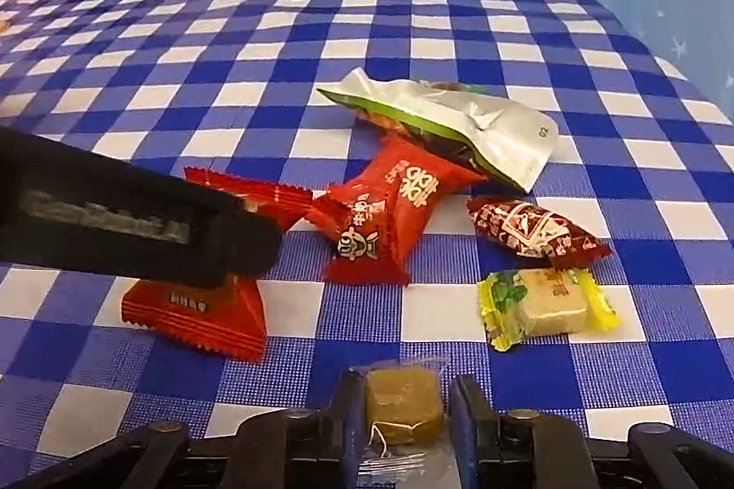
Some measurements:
The way the yellow-green wrapped sweet must go, vertically in the frame, to land at the blue-and-white checked cloth at x=332, y=47 is up.
Along the image's vertical axis, the silver-and-green pouch is displaced from the dark red patterned candy in this direction: up.
the depth move for the yellow-green wrapped sweet to reach the blue-and-white checked cloth at x=332, y=47, relative to the camera, is farther
To reach the yellow-green wrapped sweet, the blue-and-white checked cloth at x=332, y=47 would have to move horizontally in the image, toward the right.
Taking the blue-and-white checked cloth at x=332, y=47 as reference, the dark red patterned candy appears on the right side in the photo.
Distance to the camera of the dark red patterned candy, compared with the blue-and-white checked cloth at x=332, y=47: closer.
Carrying the blue-and-white checked cloth at x=332, y=47 to the silver-and-green pouch means a horizontal move to the right in the frame.
